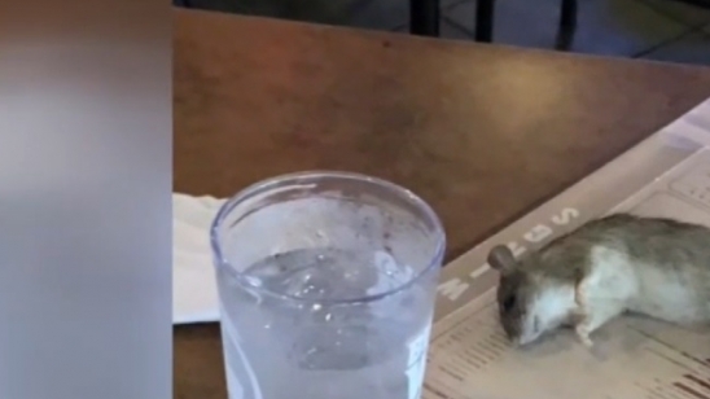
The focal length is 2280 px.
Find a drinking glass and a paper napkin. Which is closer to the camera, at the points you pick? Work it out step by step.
Drinking glass: at (325, 341), depth ≈ 89.4 cm
Paper napkin: at (194, 259), depth ≈ 109.4 cm
Depths: 89.4 < 109.4
Answer: drinking glass
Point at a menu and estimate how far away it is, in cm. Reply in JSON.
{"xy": [679, 377], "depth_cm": 101.2}
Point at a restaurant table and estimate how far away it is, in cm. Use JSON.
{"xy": [504, 172], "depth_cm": 114.9}
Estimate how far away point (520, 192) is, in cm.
113.7
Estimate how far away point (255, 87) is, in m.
1.203
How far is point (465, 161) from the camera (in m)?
1.158
